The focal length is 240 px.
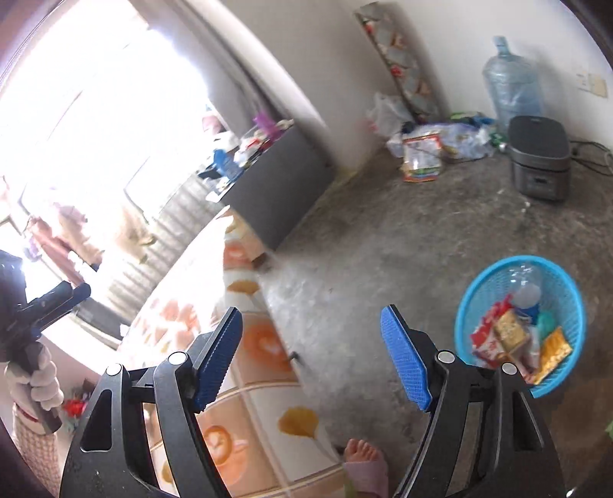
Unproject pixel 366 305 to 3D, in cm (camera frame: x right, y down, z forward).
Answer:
(16.5, 17.2, 71.8)

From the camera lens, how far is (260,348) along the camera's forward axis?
0.228 m

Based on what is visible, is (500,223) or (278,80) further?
(278,80)

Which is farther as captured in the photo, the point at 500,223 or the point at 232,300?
the point at 500,223

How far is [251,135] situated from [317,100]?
0.453 meters

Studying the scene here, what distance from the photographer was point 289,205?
1.219 m

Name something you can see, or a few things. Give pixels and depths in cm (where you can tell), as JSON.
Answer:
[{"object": "clear plastic bottle", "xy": [529, 285]}, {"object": "blue mesh basket", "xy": [567, 283]}, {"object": "grey cabinet", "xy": [276, 187], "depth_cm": 115.2}]

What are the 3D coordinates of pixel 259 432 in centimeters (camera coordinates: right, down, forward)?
(-4.4, 14.5, 14.4)

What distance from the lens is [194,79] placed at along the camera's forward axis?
943 mm

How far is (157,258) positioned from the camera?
7.134ft

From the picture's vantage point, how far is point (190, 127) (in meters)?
1.873

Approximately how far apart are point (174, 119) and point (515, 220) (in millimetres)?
2639

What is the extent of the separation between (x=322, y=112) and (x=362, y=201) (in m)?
0.511

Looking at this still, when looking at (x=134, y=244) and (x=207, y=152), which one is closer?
(x=207, y=152)

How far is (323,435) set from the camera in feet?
0.553

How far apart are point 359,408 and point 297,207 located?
39.70 inches

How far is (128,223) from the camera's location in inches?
71.83

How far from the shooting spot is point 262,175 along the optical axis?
3.584 ft
